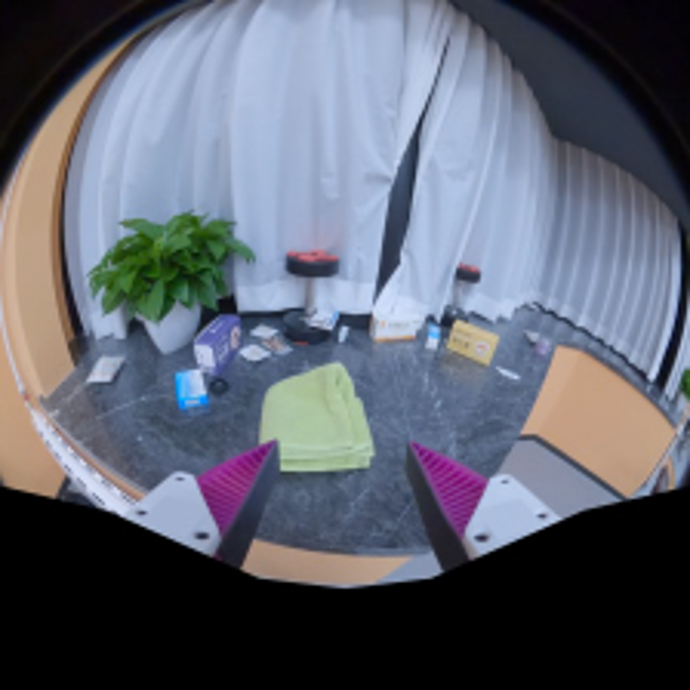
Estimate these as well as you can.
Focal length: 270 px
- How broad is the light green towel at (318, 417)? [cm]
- 19.2 centimeters
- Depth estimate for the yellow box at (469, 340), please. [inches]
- 34.0 inches
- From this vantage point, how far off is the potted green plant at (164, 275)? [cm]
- 49.8 centimeters
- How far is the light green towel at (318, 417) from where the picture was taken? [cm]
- 48.0 centimeters
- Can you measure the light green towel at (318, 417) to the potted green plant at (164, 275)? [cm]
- 46.4 centimeters
